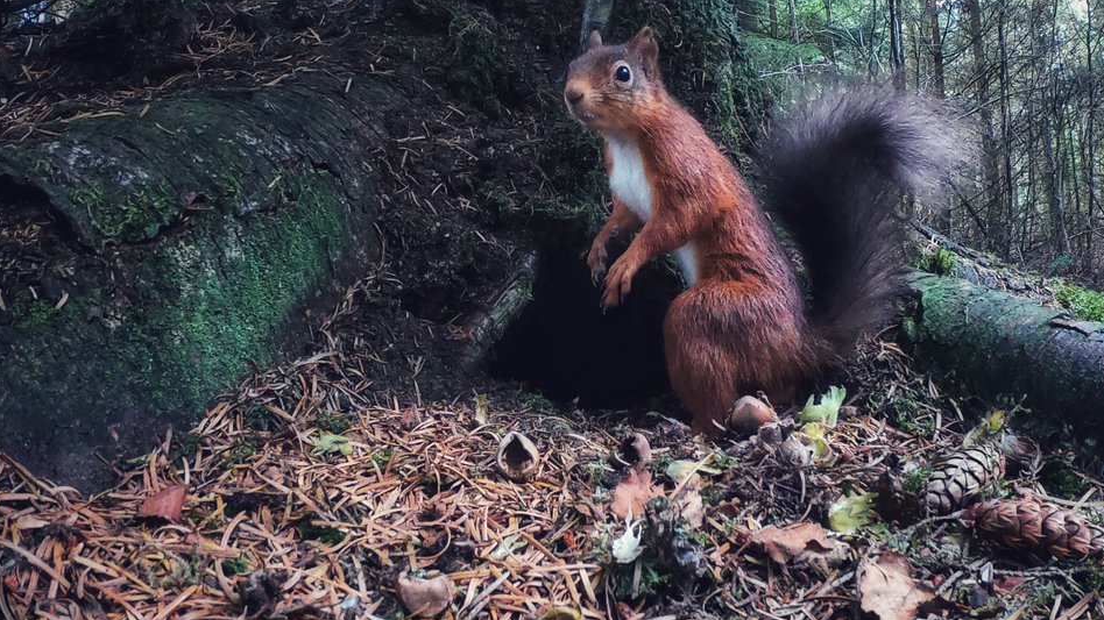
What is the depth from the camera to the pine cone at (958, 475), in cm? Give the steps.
Edges: (924, 506), (996, 448)
Physical size across the line of sight ≈ 3.9 cm
Apparent size = √((996 − 924)² + (506 − 448)²) = 92 px
Focal length ≈ 1060 px
Distance from the camera = focal length × physical size ÷ apparent size = 1060 × 3.9 ÷ 92 = 44.9 cm
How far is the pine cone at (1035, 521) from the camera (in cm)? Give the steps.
Edges: (969, 521), (1100, 541)
Physical size across the line of sight ≈ 5.2 cm
Apparent size = √((1100 − 969)² + (541 − 521)²) = 133 px
Distance from the camera = focal length × physical size ÷ apparent size = 1060 × 5.2 ÷ 133 = 41.4 cm
